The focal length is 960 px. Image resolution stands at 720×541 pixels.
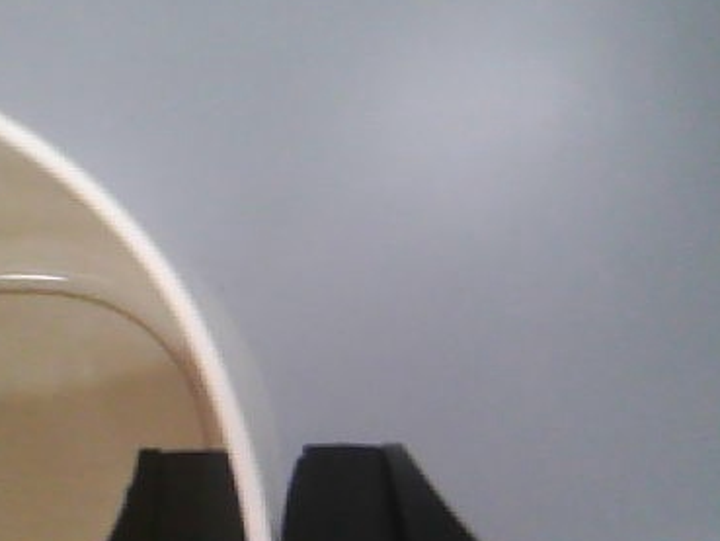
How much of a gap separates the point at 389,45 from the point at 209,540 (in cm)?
111.8

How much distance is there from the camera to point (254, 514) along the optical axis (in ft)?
0.322

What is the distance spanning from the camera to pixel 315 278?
3.636ft

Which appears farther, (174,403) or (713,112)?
(713,112)

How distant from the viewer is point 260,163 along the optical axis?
1.131 meters

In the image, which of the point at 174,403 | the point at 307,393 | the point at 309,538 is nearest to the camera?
the point at 309,538

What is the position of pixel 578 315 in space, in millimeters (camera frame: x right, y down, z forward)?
(241, 50, 1105)

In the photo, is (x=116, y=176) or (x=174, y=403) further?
(x=116, y=176)

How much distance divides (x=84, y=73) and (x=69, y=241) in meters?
1.025

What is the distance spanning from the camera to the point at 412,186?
1133mm

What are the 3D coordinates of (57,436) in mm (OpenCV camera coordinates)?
(-61, 33, 190)

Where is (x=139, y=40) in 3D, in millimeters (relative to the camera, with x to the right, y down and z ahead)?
(-269, -283, 1160)

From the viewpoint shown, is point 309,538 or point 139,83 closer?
point 309,538

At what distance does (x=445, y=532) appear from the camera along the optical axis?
99 mm

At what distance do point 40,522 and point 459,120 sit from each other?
1.009 metres

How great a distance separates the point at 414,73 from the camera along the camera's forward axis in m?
1.165

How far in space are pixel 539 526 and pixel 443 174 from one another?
402mm

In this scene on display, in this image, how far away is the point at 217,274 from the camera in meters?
1.099

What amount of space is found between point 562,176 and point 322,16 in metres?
0.345

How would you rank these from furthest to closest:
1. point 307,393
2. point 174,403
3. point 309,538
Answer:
point 307,393, point 174,403, point 309,538

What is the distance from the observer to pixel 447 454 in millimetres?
1067

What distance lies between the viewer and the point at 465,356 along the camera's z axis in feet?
3.581

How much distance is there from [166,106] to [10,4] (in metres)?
0.243
